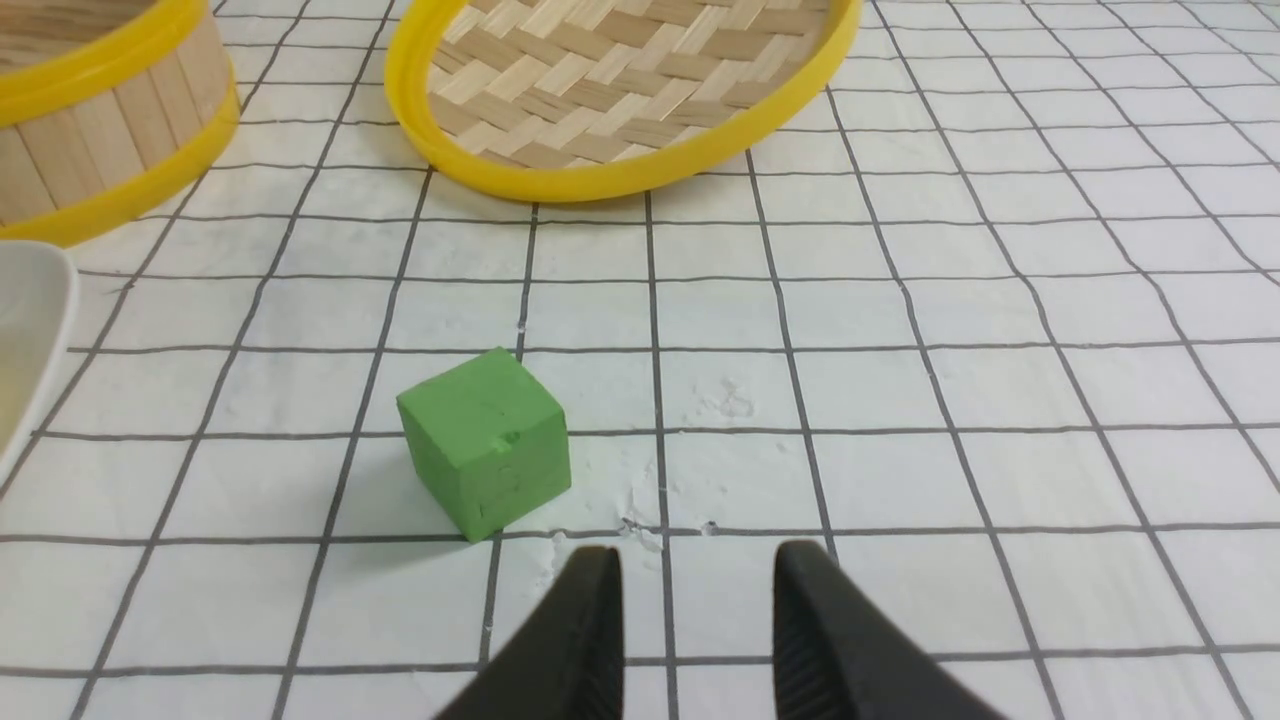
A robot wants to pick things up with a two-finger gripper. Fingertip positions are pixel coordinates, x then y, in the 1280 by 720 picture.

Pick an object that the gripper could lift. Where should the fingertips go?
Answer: [[373, 531], [597, 418]]

